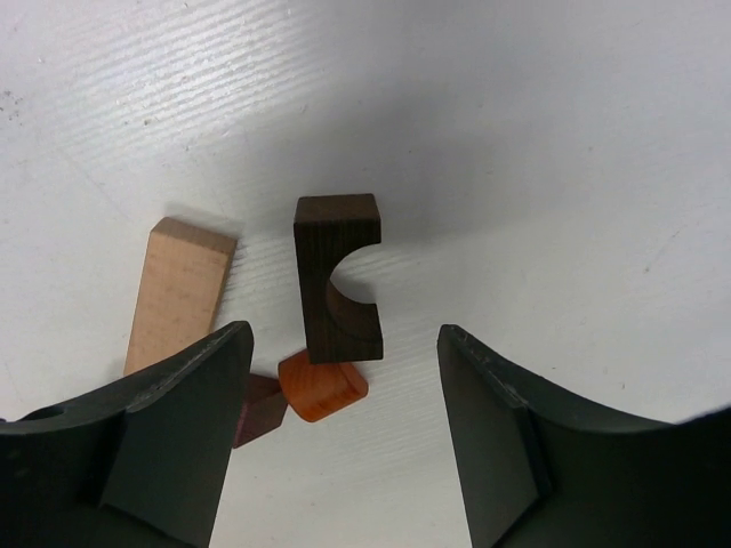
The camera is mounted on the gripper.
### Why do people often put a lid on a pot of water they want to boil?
A lid traps heat, so the water boils faster.

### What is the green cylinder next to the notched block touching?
The cylinder is orange, not green; it touches the notched block.

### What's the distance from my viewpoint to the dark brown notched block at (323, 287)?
roughly 16.1 centimetres

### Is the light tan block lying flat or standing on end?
The light tan block is lying flat on the surface.

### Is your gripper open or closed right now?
My gripper is open, with a gap between its two fingers.

